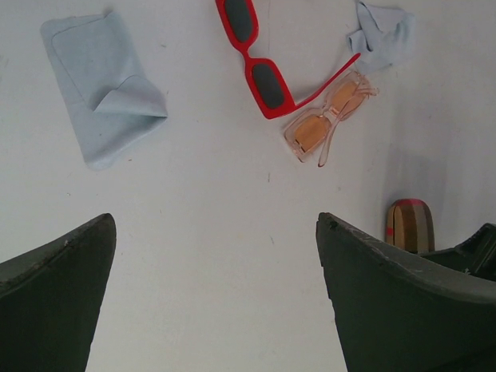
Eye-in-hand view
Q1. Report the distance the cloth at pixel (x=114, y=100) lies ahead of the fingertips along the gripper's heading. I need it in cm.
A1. about 16.9 cm

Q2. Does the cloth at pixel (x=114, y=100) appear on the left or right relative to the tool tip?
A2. left

